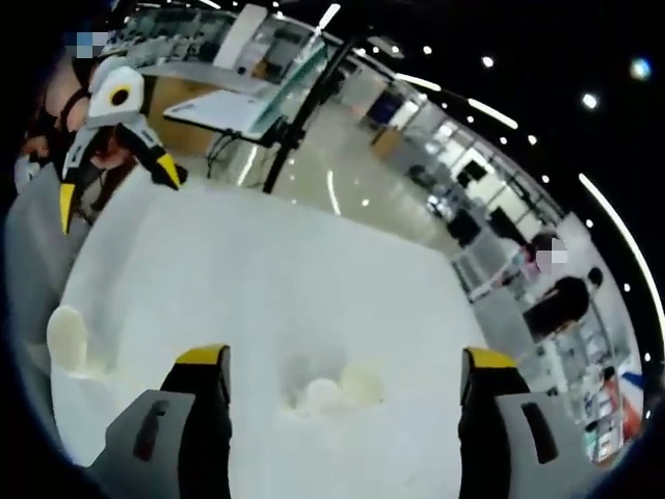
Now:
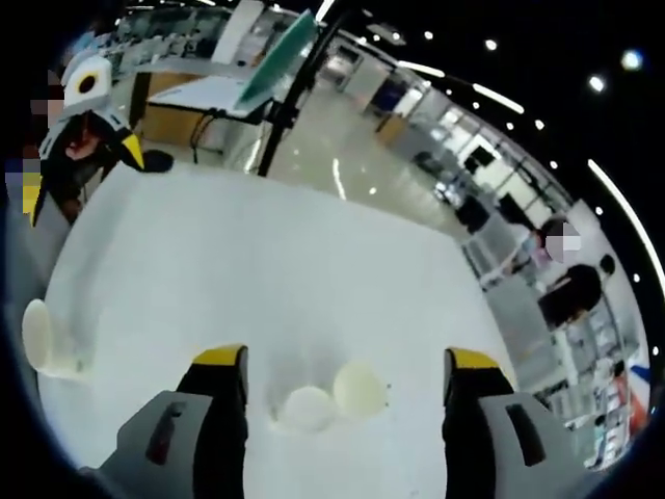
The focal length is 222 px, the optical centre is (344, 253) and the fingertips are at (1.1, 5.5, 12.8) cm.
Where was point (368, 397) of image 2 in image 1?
[368, 392]
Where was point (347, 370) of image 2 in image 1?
[348, 371]
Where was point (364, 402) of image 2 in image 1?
[365, 396]
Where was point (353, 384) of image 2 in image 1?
[356, 382]
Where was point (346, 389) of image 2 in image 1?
[349, 384]
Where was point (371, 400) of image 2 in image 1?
[371, 395]
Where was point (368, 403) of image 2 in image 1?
[369, 397]
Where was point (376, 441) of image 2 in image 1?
[375, 435]
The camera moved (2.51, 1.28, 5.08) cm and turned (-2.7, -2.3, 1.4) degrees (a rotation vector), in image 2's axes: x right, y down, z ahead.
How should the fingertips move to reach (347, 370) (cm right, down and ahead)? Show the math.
In image 1: (348, 371)
Lens distortion: too large to triangulate
Depth ≈ 22.6 cm
Right of the camera ≈ 0.3 cm
Down from the camera ≈ 13.2 cm
From the fingertips = (right, down, depth) − fingertips = (0.3, 13.2, 22.6) − (1.1, 5.5, 12.8) = (-0.8, 7.7, 9.8) cm
If I closed now, would that point be between the fingertips? no
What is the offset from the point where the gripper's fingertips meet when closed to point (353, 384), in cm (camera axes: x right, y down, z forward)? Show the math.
In image 1: (356, 382)
Lens distortion: too large to triangulate
Depth ≈ 21.7 cm
Right of the camera ≈ 1.1 cm
Down from the camera ≈ 14.7 cm
From the fingertips = (right, down, depth) − fingertips = (1.1, 14.7, 21.7) − (1.1, 5.5, 12.8) = (0.0, 9.2, 8.9) cm
If I closed now, would that point be between the fingertips? no
